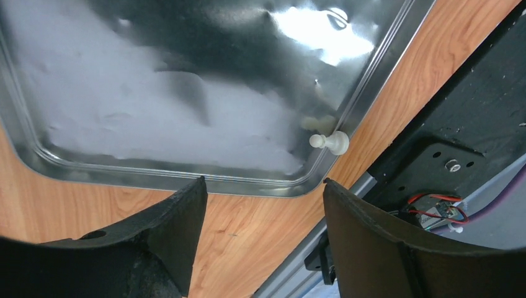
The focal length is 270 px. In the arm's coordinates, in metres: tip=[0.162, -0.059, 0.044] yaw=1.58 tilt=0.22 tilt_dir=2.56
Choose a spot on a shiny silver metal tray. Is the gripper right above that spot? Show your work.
Shiny silver metal tray: at (163, 91)
Going straight down, the gripper lands at: (258, 142)
Gap right in the image ≈ -0.051 m
Gap up in the image ≈ 0.041 m
Image right, in the arm's axes = (cos(yaw), sin(yaw)) = (cos(1.58), sin(1.58)) = (-0.009, 1.000)
Image up, in the arm's axes = (-sin(yaw), cos(yaw)) = (-1.000, -0.009)
Move = gap right × image right + gap up × image up = -0.051 × (-0.009, 1.000) + 0.041 × (-1.000, -0.009) = (-0.041, -0.051) m
Goal = tip + move = (0.162, -0.059) + (-0.041, -0.051) = (0.121, -0.110) m
Distance to move = √((-0.041)² + (-0.051)²) = 0.065 m
Lined up (within 0.02 m)? 0.065 ≥ 0.02, so no
